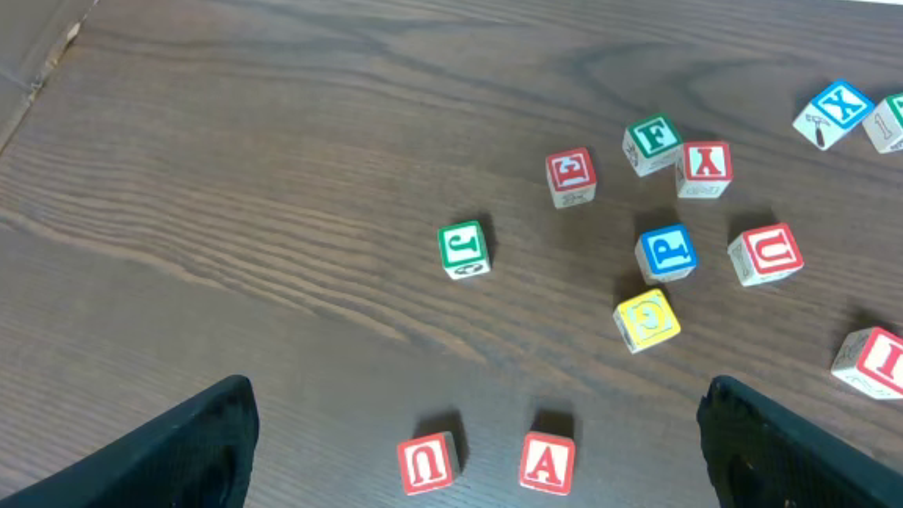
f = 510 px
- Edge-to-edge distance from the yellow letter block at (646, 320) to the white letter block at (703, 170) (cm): 8 cm
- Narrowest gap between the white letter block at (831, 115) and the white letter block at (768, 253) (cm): 8 cm
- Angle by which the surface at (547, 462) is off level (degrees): 1°
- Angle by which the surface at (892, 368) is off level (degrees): 0°
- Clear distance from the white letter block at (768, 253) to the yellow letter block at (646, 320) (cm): 6 cm
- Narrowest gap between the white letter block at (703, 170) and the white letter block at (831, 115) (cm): 6 cm
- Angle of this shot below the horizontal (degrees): 70°
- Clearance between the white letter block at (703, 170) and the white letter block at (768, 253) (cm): 3 cm
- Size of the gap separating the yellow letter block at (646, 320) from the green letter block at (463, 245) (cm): 9 cm
